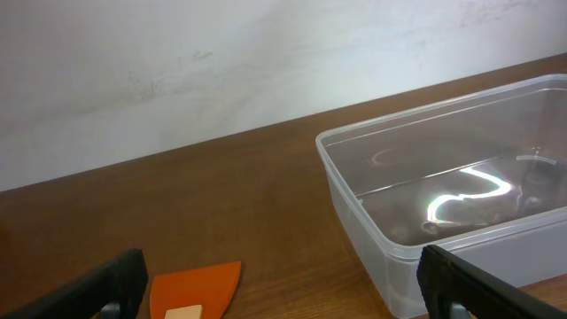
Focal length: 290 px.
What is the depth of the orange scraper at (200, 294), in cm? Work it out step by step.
Physical size ≈ 8.5 cm
Edges: (149, 303), (235, 288)
Size in pixels = √((235 - 149)² + (303 - 288)²) = 87 px
Distance from the camera = focal length · physical size / size in pixels = 290 · 8.5 / 87 = 28.3 cm
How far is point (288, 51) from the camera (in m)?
0.57
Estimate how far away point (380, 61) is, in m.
0.61
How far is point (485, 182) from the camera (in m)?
0.35
